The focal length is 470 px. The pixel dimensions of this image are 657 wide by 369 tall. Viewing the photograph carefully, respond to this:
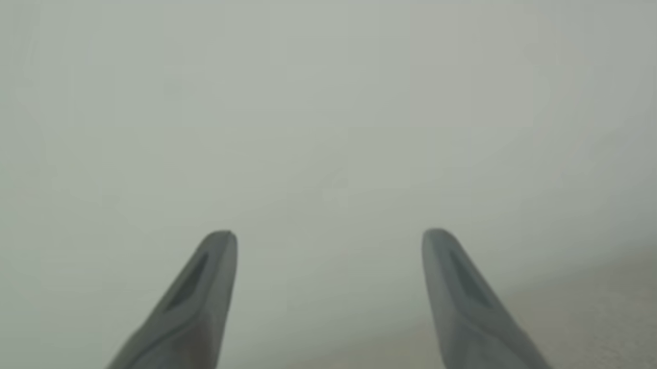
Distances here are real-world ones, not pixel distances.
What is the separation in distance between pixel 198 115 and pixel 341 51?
17.3cm

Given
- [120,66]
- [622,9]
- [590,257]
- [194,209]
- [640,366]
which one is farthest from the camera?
[590,257]

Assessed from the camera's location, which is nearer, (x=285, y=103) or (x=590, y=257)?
(x=285, y=103)

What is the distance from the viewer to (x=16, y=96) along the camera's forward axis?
480 millimetres

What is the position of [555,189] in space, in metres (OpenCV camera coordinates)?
(0.318, 0.007, 0.649)

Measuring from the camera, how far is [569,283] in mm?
453

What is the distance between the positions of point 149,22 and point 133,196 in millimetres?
185

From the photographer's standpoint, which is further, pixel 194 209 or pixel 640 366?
pixel 194 209

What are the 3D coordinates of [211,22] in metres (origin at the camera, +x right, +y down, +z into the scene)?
(-0.122, -0.169, 0.504)

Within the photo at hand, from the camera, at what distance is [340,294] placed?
0.61 meters

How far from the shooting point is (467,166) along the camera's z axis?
2.001ft

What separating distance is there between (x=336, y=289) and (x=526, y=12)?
1.377 ft

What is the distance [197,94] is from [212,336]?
1.528 feet

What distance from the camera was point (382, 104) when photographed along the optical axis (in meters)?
0.56

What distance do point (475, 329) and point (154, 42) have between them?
0.50 m

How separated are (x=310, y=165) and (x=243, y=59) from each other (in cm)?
13.9

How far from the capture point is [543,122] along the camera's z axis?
618 millimetres

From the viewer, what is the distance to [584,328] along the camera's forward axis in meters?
0.38

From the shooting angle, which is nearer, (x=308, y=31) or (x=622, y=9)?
(x=308, y=31)

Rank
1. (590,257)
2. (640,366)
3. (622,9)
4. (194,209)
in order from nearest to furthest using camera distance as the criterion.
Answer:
(640,366) < (194,209) < (622,9) < (590,257)

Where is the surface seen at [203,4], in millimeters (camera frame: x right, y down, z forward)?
(-129, -185, 498)

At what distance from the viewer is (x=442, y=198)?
61.4 cm

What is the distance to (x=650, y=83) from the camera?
25.20 inches
